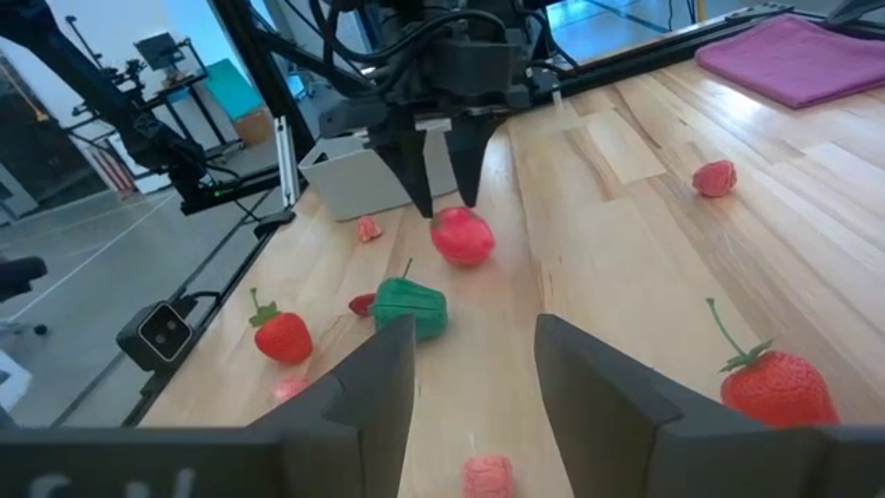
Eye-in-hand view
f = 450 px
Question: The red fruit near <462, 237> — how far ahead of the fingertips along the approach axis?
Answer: Around 25.8 cm to go.

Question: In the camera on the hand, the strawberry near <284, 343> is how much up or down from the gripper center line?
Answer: A correction of 13.4 cm down.

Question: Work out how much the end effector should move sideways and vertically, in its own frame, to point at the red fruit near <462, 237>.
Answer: Move 0.8 cm right and 6.4 cm down.

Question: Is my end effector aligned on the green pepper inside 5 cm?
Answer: nope

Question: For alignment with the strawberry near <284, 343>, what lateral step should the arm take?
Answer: About 13.3 cm left, I think.

